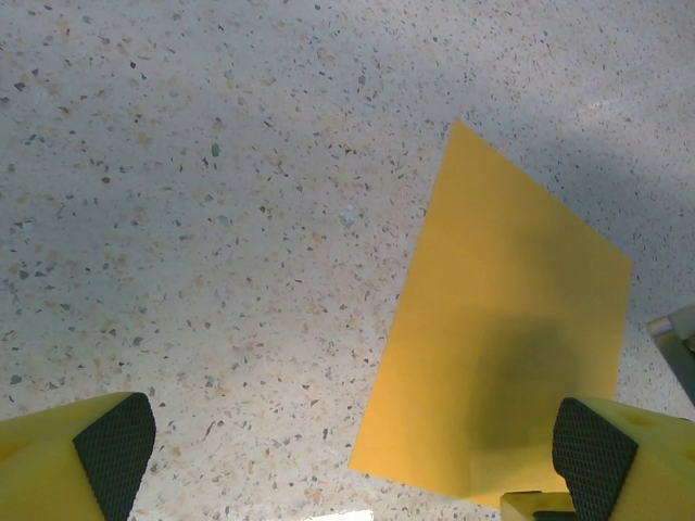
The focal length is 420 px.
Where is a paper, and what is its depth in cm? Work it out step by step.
Position in the image: (507, 326)
Endpoints: (460, 497), (552, 197)
Apparent size = √((552 − 460)² + (497 − 197)²) = 314 px
True size ≈ 18.9 cm
Depth = focal length × true size / apparent size = 420 × 18.9 / 314 = 25.3 cm
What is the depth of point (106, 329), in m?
0.142
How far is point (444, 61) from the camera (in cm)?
24.0
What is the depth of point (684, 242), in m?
0.364
